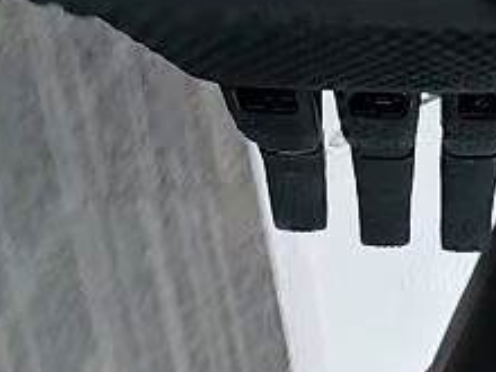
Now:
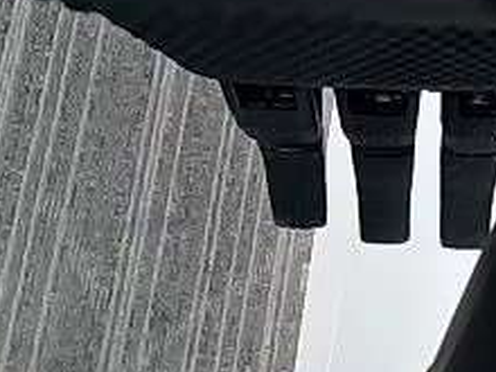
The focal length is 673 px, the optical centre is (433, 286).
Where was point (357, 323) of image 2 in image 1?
hidden
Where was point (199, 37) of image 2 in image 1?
on the gripper
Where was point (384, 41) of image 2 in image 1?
on the gripper
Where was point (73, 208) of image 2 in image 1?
out of view
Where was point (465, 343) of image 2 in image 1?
on the gripper
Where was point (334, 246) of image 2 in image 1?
out of view
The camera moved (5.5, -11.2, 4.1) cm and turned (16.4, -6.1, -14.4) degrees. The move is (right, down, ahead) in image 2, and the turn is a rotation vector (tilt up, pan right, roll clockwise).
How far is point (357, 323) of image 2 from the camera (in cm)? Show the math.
Match in image 1: hidden, so can't triangulate
Depth by eye ≈ 56.2 cm
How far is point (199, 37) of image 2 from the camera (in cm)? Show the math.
Match in image 1: it moves with the camera, so can't triangulate
Depth by eye ≈ 7.1 cm
